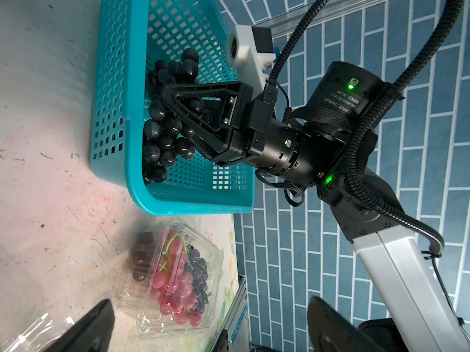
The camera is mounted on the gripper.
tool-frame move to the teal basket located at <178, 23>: 4.4 cm to the left, then 15.4 cm up, then 27.6 cm forward
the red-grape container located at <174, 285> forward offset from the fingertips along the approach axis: 10.5 cm
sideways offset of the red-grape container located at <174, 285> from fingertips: 4.5 cm to the left
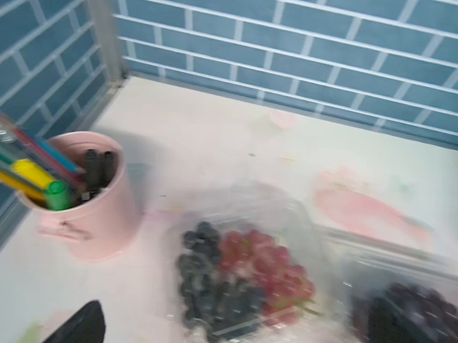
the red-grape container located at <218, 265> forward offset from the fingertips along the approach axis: 15.8 cm
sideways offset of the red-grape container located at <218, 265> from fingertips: 2.0 cm to the left
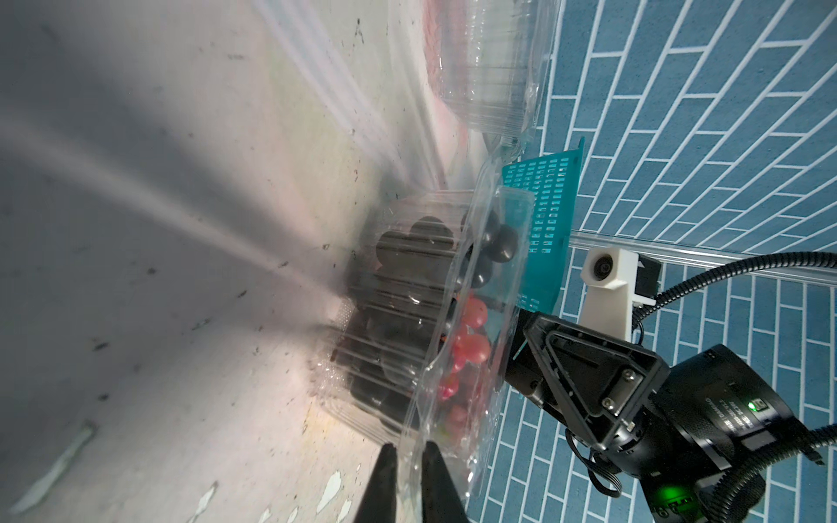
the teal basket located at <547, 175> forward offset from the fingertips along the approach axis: 33.6 cm
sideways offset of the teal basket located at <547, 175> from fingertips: 18.1 cm to the right
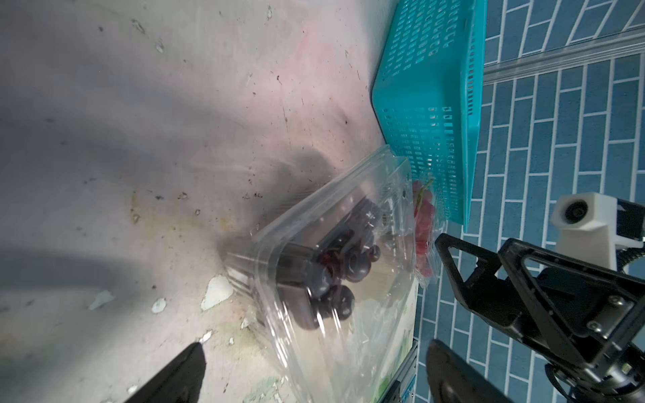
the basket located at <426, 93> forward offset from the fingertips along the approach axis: 20.0 cm
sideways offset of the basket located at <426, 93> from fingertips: 11.5 cm to the right
